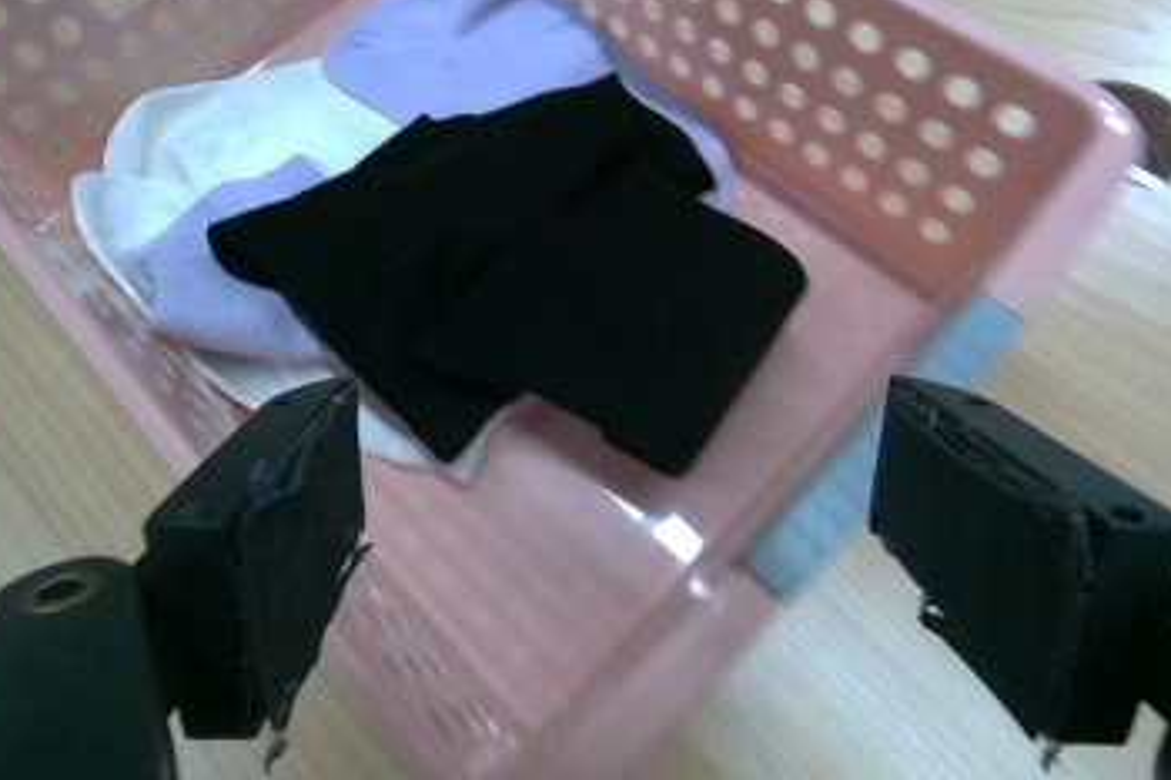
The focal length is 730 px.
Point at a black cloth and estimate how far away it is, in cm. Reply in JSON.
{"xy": [513, 262], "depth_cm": 21.4}
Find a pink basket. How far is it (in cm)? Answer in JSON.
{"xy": [553, 610], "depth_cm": 21.2}
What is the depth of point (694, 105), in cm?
26.8
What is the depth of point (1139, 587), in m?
0.063
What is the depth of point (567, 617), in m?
0.211
